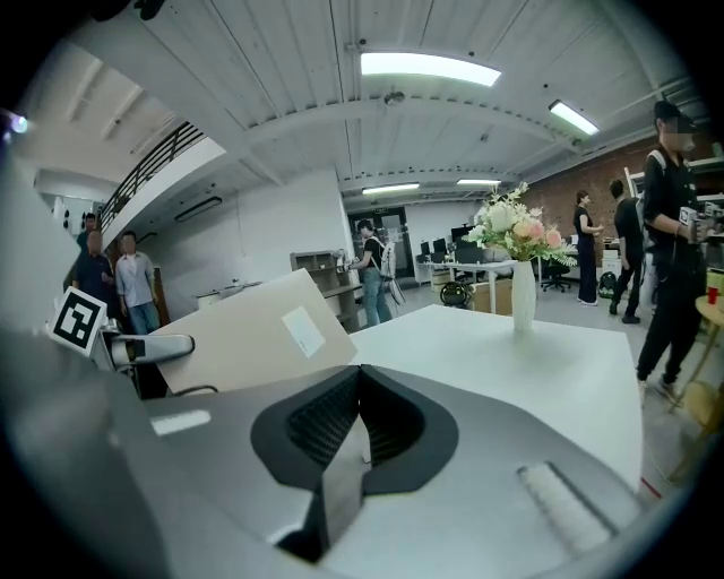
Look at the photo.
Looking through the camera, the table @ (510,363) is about 30 centimetres away.
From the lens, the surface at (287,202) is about 276 centimetres away.
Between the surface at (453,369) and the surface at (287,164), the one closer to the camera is the surface at (453,369).
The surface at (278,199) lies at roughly 275 centimetres from the camera.
